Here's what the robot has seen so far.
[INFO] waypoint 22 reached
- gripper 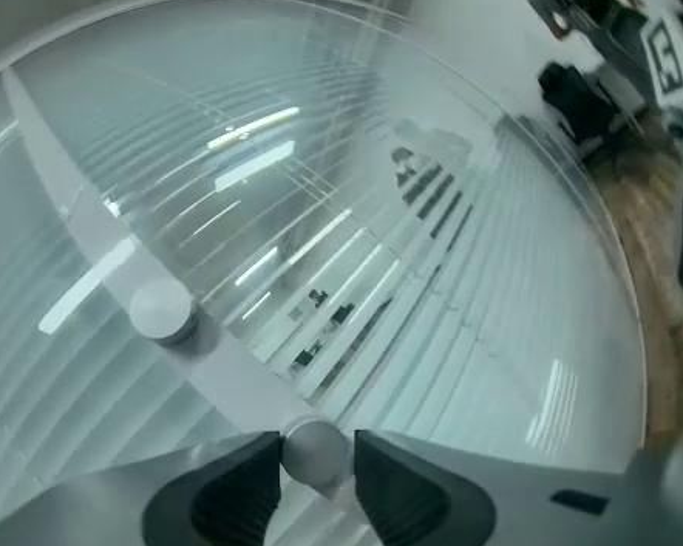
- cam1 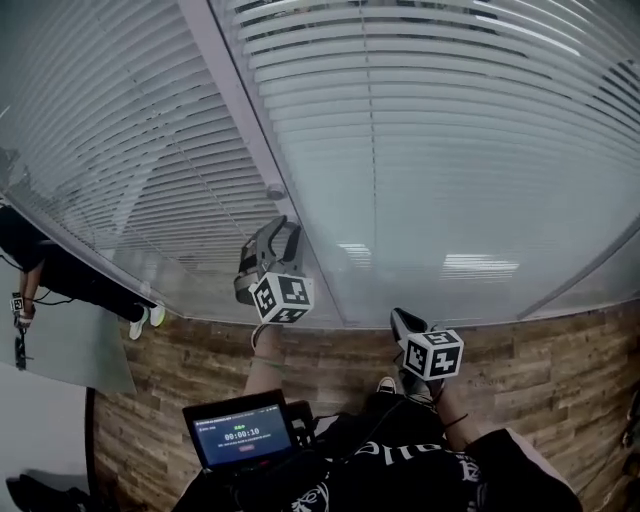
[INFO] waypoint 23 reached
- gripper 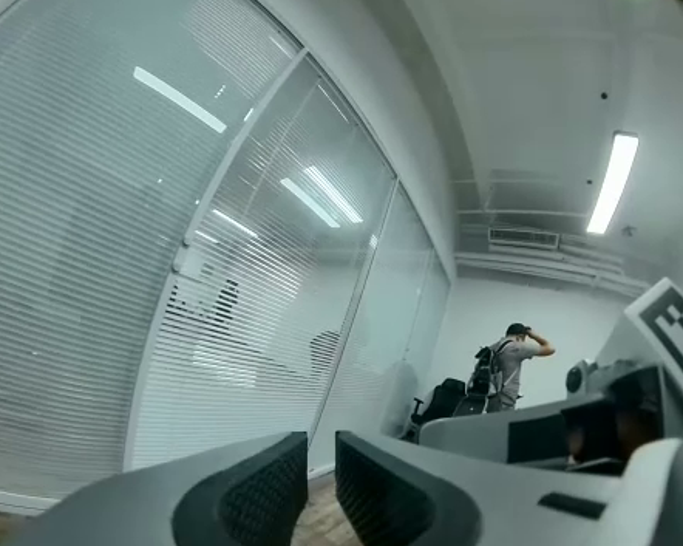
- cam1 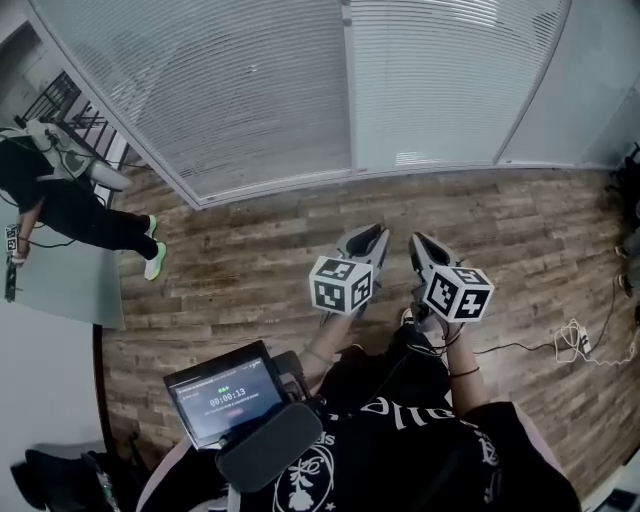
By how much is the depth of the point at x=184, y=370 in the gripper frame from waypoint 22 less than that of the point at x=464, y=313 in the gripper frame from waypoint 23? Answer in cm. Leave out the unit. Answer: 414.3
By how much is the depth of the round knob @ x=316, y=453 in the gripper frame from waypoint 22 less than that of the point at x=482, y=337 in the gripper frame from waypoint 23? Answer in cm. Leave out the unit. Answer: 383.9
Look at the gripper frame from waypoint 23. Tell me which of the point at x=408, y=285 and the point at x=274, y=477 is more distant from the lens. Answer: point at x=408, y=285
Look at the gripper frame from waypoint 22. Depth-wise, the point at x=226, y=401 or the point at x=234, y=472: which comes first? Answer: point at x=234, y=472
